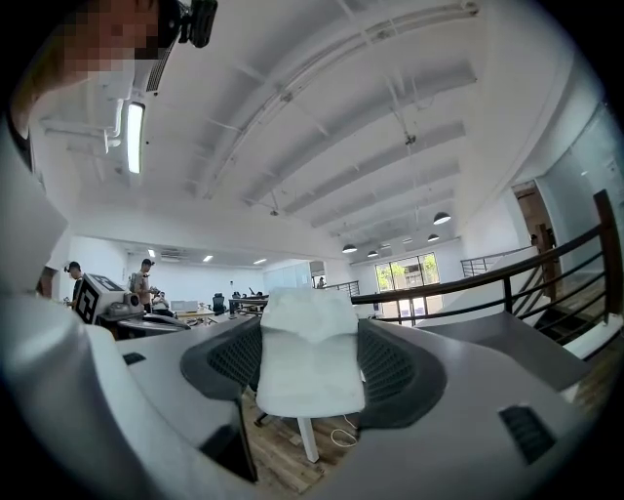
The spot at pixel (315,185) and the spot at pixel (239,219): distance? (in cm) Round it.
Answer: Estimated: 238 centimeters.
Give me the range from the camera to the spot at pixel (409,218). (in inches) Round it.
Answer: Somewhere near 230 inches.
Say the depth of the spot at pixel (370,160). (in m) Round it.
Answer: It's 3.21 meters away.
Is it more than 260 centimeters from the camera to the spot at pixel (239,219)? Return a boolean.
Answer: true
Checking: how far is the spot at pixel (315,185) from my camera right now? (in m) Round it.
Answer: Around 4.01 meters.
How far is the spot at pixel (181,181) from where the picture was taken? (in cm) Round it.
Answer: 249 centimeters.
